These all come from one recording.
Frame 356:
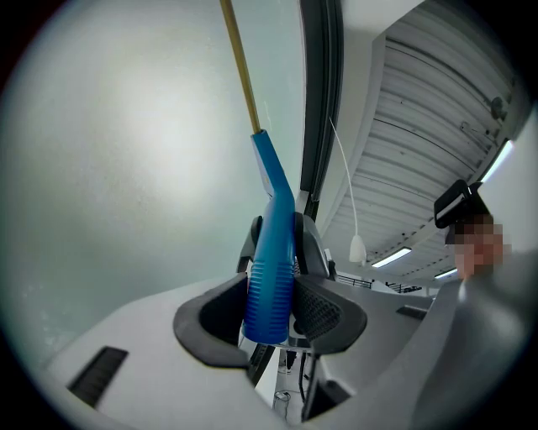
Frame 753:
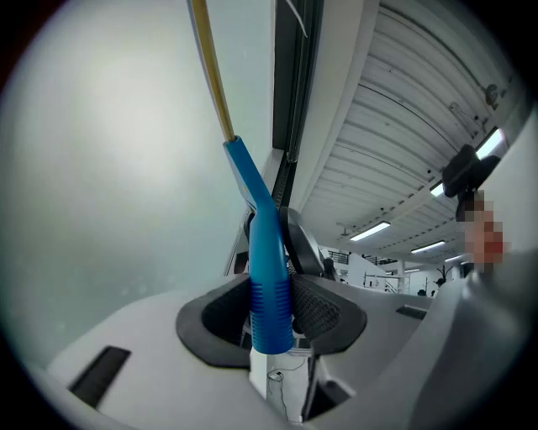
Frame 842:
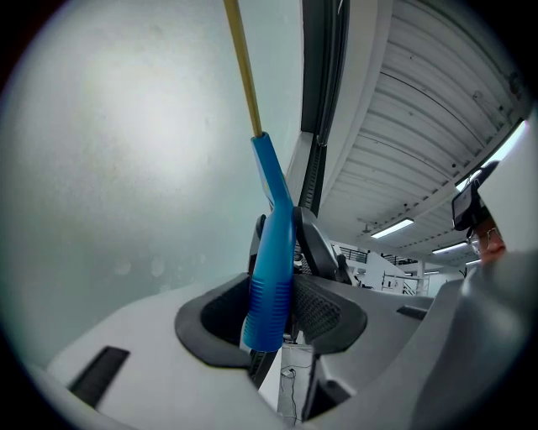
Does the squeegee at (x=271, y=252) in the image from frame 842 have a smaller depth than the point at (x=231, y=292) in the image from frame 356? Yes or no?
no
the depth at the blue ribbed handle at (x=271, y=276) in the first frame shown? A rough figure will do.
about 8cm
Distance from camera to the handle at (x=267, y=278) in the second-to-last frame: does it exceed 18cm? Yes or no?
no
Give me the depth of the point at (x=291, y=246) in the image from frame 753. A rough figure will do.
about 10cm
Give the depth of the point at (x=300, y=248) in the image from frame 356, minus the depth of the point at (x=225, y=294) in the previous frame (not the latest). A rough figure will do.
3cm
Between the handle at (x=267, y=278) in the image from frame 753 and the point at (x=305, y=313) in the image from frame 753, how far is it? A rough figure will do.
about 4cm
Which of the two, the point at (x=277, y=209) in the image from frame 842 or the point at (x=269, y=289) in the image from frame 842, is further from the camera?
the point at (x=277, y=209) in the image from frame 842
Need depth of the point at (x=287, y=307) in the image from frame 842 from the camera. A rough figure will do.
about 8cm
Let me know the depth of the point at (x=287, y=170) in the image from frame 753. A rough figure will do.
about 52cm
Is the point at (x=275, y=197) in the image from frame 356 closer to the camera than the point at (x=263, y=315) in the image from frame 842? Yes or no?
no
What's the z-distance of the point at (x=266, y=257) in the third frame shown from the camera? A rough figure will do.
about 9cm
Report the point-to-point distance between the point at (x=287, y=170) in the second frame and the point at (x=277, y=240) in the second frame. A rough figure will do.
about 48cm
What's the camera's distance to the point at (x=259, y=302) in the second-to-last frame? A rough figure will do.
about 8cm
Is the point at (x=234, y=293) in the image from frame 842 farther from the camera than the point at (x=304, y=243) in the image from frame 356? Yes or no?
no
